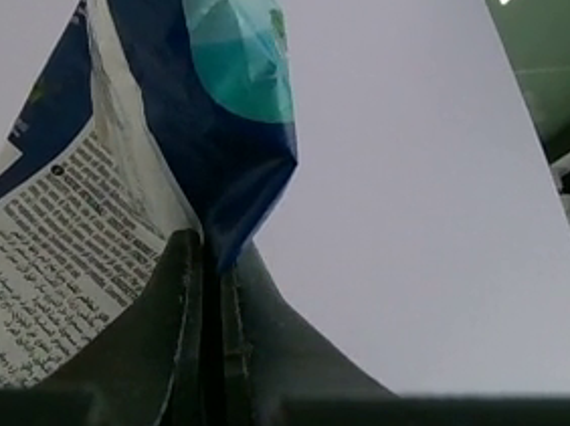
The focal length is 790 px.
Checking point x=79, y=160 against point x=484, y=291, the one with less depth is point x=79, y=160.
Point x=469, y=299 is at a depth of 86.7 centimeters.
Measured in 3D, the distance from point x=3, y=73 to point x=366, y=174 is 41.8 centimeters.
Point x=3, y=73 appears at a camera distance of 83.7 centimeters.
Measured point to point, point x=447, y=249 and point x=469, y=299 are 5.8 centimeters apart.
